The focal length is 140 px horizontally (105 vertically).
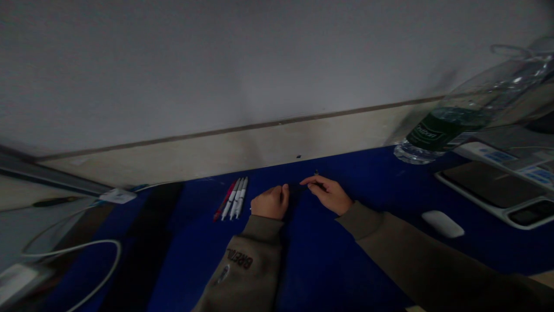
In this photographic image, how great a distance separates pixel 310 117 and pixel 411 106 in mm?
265

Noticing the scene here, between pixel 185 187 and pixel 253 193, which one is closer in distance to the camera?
pixel 253 193

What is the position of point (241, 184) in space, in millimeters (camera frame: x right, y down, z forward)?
(-100, 108, 415)

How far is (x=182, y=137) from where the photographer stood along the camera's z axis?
0.337 m

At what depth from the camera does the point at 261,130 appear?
0.339 m

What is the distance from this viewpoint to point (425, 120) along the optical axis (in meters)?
0.316

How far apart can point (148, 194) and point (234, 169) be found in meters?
0.267

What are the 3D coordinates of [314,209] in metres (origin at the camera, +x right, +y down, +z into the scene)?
(0.093, 0.176, 0.343)

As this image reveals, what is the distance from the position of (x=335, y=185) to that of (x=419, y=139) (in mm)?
273

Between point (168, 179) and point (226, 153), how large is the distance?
0.235 meters

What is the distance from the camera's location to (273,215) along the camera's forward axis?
0.940 ft

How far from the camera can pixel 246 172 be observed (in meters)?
0.464

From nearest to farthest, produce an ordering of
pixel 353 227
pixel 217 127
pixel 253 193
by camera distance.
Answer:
pixel 353 227 < pixel 217 127 < pixel 253 193

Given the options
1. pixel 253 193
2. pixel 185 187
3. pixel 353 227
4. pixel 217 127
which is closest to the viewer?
pixel 353 227

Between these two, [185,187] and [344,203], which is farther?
[185,187]

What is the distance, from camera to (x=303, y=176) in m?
0.412

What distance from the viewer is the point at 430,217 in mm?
265

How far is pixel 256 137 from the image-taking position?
14.00 inches

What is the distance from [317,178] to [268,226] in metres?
0.166

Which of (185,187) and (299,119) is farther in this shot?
(185,187)

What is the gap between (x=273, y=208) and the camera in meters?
0.288

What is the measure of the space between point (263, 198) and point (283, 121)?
0.753 ft

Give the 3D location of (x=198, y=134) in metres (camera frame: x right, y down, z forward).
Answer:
(-0.173, -0.062, 0.331)
